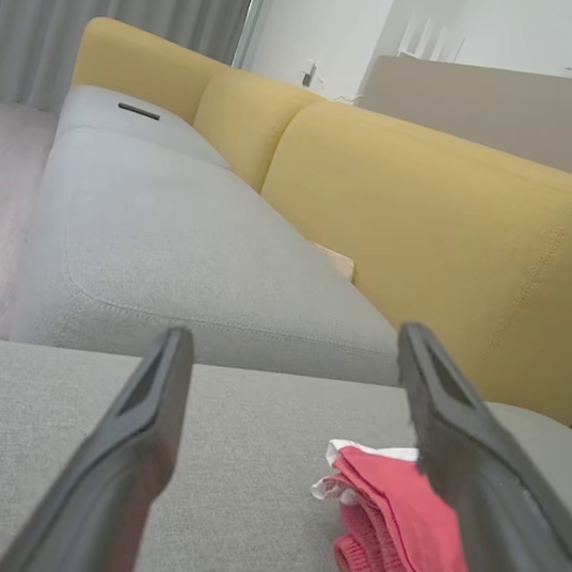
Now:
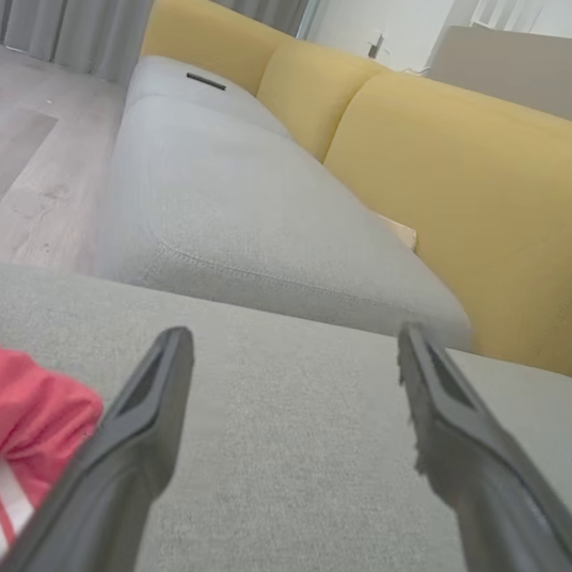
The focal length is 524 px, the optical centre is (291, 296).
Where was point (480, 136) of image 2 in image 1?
[410, 165]
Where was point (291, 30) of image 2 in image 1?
[226, 58]
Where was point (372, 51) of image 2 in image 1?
[306, 80]
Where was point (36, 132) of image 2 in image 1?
out of view
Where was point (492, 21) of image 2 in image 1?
[418, 51]
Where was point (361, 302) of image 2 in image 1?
[296, 341]
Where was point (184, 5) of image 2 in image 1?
[115, 34]
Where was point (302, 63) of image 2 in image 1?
[237, 92]
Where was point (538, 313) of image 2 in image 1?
[473, 341]
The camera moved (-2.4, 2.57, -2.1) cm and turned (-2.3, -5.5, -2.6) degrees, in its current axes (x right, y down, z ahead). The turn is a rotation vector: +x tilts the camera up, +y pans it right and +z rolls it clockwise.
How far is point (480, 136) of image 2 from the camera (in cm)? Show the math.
Same point in image 1: (410, 165)
Lens distortion: small
Without the rotation = (410, 165) rotated by (2.3, 5.5, 2.6) degrees = (472, 145)
Disparity in y = 145 - 136 = 9 px, too small to triangulate
Estimated depth ≈ 102.6 cm
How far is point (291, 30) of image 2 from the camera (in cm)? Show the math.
Same point in image 1: (226, 58)
Lens distortion: small
Without the rotation = (226, 58) rotated by (2.3, 5.5, 2.6) degrees = (287, 32)
Disparity in x = 287 - 291 = -4 px, too small to triangulate
Estimated depth ≈ 352.8 cm
